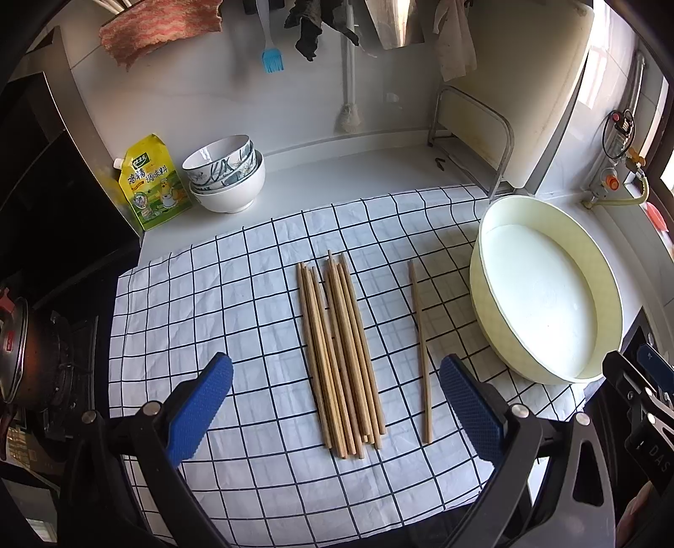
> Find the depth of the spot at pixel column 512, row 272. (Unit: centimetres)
30.3 cm
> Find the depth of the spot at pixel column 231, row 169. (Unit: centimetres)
32.8 cm
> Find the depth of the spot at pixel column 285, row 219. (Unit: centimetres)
37.4 cm
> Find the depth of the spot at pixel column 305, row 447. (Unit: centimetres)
23.4 cm
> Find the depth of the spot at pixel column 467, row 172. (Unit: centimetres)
43.1 cm
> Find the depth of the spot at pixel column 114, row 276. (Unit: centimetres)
37.1 cm
